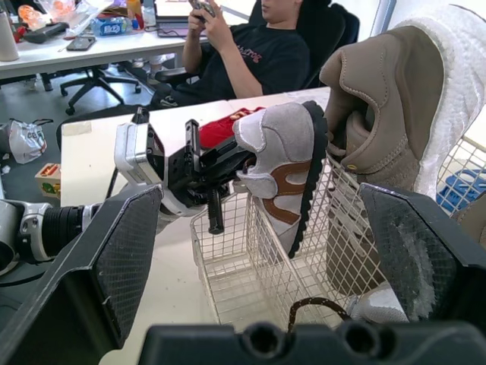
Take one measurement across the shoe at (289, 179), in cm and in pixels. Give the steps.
Actual span ≈ 6.0 cm
Opposite edges: (244, 184), (319, 177)
Span in the image = √((319 − 244)² + (184 − 177)²) = 75 px
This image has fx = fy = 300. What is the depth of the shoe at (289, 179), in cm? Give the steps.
Distance = focal length × actual span ÷ span in the image = 300 × 6.0 ÷ 75 = 24.0 cm
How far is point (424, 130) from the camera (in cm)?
22.1
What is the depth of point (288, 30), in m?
1.012
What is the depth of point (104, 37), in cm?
120.9
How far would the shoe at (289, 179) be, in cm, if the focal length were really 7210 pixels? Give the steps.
Distance = focal length × actual span ÷ span in the image = 7210 × 6.0 ÷ 75 = 576.8 cm
